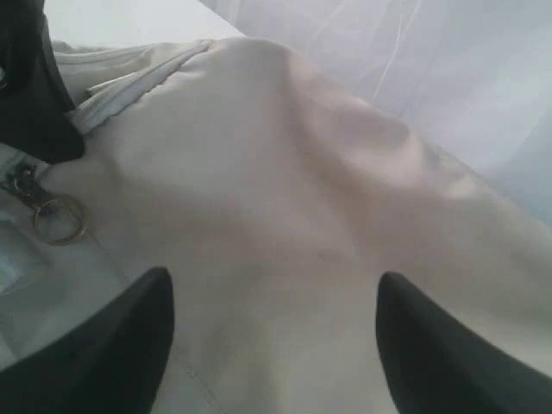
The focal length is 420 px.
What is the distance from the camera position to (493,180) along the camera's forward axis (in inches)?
22.88

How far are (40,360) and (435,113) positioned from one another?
0.615 meters

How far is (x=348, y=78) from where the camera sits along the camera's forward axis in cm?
69.1

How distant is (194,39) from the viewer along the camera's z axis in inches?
26.29

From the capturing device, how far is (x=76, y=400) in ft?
0.210

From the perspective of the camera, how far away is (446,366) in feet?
0.257

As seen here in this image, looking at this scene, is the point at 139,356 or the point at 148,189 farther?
the point at 148,189

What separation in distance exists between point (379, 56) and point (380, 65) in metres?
0.014

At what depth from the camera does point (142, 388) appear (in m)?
0.097

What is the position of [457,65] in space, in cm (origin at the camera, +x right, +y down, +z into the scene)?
(24.1, -16.3, 56.5)

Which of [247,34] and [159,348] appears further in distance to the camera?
[247,34]

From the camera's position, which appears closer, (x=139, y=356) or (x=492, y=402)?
(x=492, y=402)

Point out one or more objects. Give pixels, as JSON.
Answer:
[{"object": "ring", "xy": [58, 218]}]

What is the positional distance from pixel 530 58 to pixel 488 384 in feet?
1.770

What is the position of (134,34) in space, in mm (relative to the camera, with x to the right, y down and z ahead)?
(-204, -224, 624)

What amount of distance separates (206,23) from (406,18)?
1.060 ft

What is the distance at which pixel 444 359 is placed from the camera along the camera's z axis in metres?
0.079

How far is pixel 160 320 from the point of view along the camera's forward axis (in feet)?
0.349
